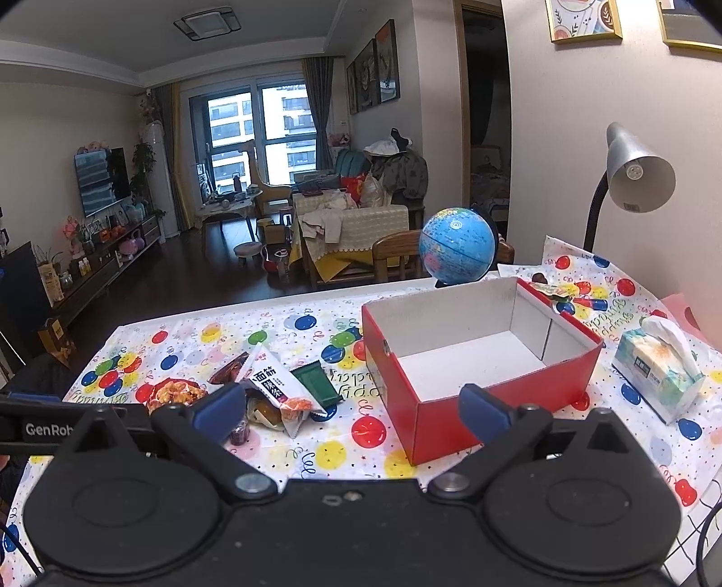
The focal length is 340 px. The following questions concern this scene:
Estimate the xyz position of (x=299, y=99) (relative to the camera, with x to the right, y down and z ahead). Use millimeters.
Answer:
(-802, -3065, 4232)

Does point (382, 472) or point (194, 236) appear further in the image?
point (194, 236)

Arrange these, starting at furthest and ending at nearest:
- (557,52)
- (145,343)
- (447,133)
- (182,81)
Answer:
(182,81) > (447,133) > (557,52) > (145,343)

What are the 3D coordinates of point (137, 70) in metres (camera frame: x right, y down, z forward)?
(-2.951, -3.241, 2.987)

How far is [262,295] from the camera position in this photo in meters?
2.471

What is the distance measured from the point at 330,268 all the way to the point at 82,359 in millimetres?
1934

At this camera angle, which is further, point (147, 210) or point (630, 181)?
point (147, 210)

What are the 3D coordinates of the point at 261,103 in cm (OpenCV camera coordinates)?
(-136.1, -299.6, 415.2)

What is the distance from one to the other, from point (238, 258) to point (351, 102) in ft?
8.521

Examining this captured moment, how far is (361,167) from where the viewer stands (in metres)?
3.078

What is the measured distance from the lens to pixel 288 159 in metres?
4.645

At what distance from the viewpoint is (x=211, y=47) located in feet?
9.999

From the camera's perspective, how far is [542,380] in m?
0.338

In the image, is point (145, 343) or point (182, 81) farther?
point (182, 81)

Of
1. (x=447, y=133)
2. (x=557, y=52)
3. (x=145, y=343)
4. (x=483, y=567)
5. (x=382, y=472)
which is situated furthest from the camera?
(x=447, y=133)

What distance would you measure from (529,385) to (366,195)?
2118mm

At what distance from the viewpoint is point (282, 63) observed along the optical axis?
3.874 metres

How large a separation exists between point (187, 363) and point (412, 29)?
7.796ft

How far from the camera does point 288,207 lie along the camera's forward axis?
434.7 centimetres

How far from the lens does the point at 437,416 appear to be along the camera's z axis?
0.321m

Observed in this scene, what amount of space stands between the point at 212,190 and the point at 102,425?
5244mm

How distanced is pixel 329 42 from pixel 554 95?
350.4cm

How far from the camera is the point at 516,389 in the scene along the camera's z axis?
330mm
